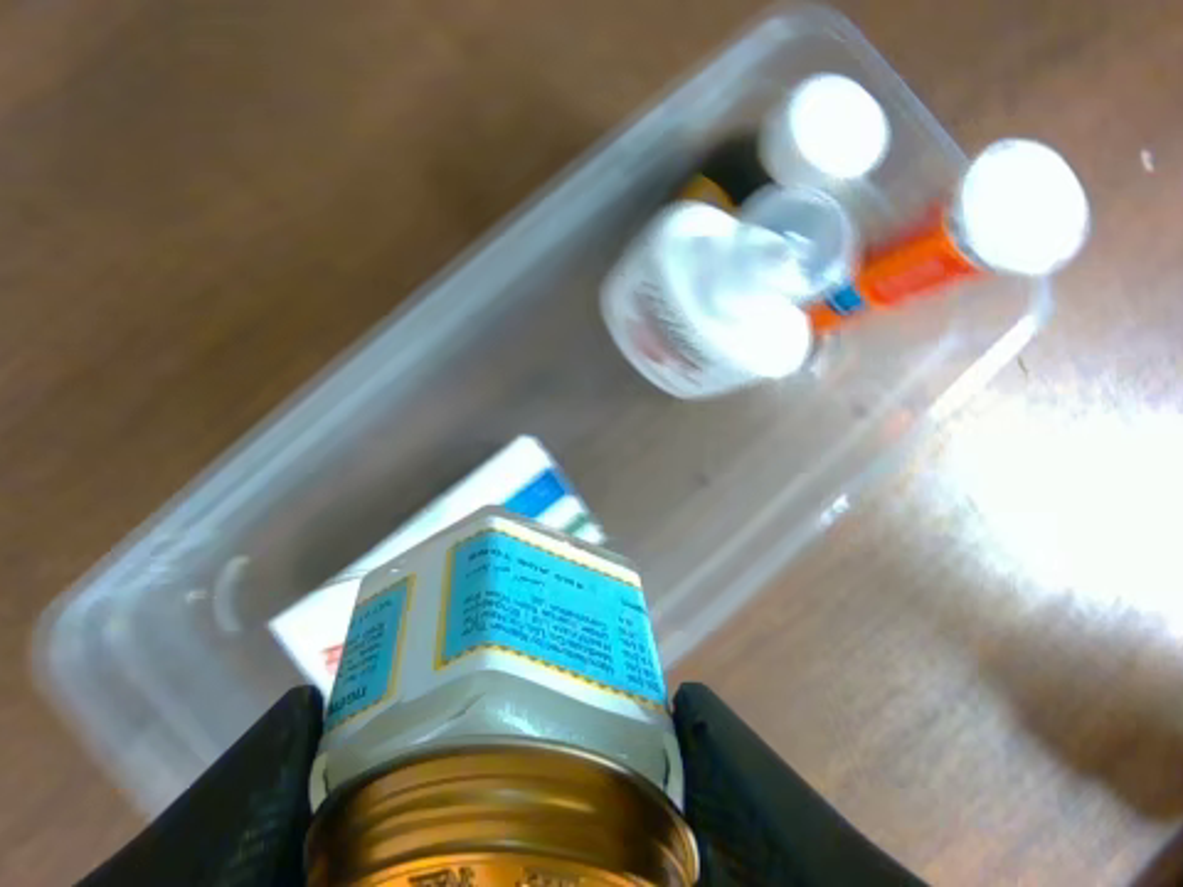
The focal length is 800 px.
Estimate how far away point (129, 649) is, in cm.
25.6
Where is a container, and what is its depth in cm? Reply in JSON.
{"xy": [715, 481], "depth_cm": 34.5}
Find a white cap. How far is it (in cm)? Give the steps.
Pixel: (1024, 210)
Opposite edges: (974, 162), (1071, 259)
Size in the image = √((1071 - 974)² + (259 - 162)²) = 137 px
Physical size ≈ 3.7 cm
Depth = focal length × physical size / size in the image = 800 × 3.7 / 137 = 21.6 cm
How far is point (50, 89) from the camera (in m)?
0.332
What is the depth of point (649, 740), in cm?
7.8
